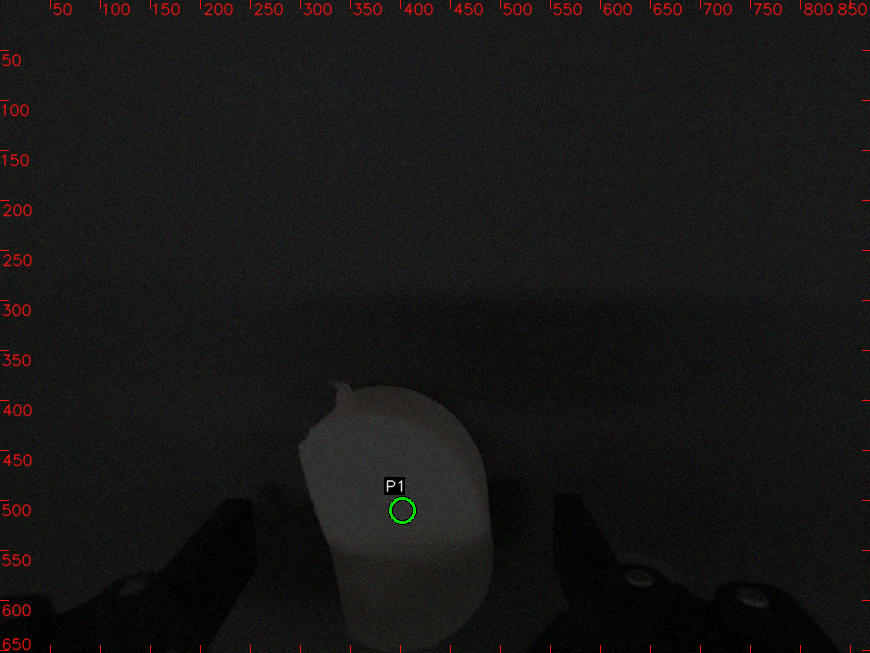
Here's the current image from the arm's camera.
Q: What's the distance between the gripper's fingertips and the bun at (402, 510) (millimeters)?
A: Roughly 42 mm
